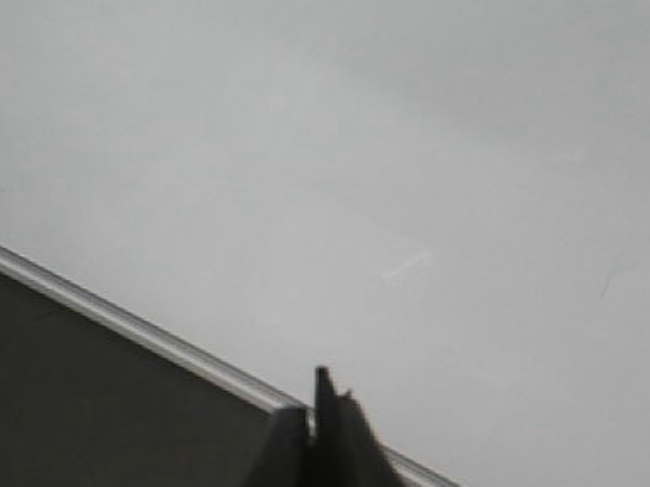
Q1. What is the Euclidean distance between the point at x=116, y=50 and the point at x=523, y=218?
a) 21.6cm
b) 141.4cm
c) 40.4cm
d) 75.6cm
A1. a

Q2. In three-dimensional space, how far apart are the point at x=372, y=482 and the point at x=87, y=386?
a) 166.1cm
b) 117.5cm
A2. b

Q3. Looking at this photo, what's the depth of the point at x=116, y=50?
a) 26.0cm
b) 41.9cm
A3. b

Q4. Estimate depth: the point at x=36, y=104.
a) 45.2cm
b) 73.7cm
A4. a

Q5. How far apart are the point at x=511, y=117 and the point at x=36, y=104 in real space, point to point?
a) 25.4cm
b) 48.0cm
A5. a

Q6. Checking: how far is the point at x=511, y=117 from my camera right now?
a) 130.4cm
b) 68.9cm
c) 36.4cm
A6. c

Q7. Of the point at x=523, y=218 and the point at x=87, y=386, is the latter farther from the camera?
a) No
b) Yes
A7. b

